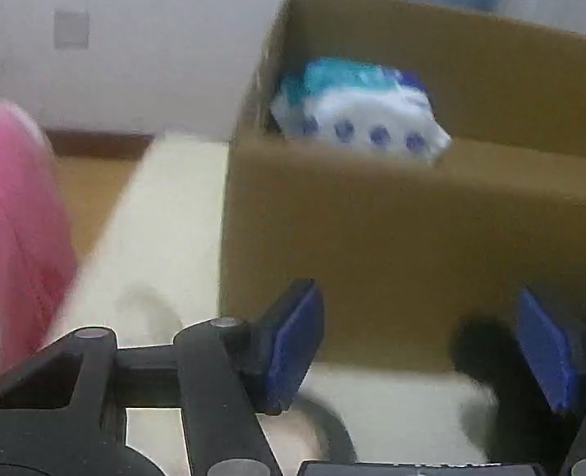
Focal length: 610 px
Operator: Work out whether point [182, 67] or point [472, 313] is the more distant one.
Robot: Point [182, 67].
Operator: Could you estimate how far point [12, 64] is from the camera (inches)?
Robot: ~48.6 inches.
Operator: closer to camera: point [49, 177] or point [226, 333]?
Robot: Point [226, 333].
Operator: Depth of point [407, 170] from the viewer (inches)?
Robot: ~8.7 inches.
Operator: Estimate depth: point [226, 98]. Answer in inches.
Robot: ~51.8 inches.
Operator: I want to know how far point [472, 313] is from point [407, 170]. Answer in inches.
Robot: ~3.0 inches.
